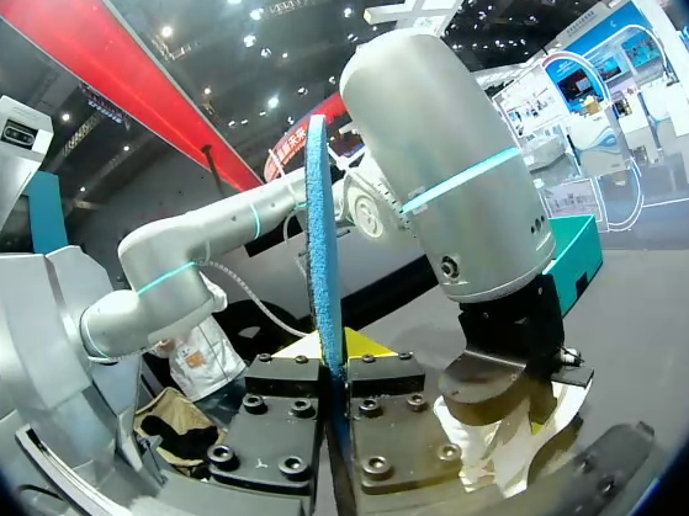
[request] Check whether the distance from the camera to the point at 482,149 is below 0.056m.
[A] No
[B] Yes
[reply] A
[request] Depth of the point at 398,269 from the viewer?
[A] 0.6m
[B] 1.3m
[C] 2.7m
[reply] C
[request] Depth estimate for the point at 210,345, please.
[A] 1.1m
[B] 2.3m
[reply] A
